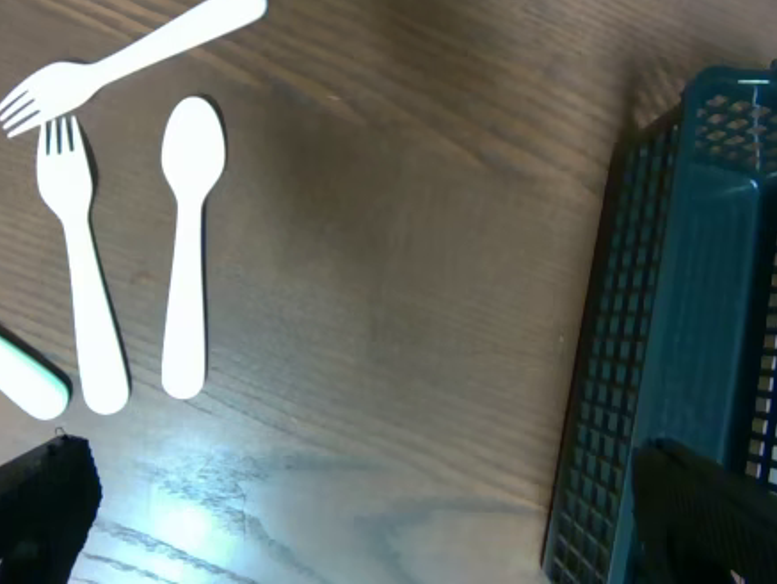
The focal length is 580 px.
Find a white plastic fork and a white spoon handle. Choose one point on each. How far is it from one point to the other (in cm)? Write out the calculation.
White plastic fork: pixel (63, 159), depth ~ 30.9 cm
White spoon handle: pixel (185, 335), depth ~ 31.5 cm
Offset in the image plane ~ 11.5 cm
Depth offset = 31.5 - 30.9 = 0.6 cm
Distance = sqrt(offset in the image plane**2 + depth offset**2) = sqrt(11.5**2 + 0.6**2) = 11.5 cm
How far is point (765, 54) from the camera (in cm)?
37.2
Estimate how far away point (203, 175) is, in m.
0.321
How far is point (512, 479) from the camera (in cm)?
33.2
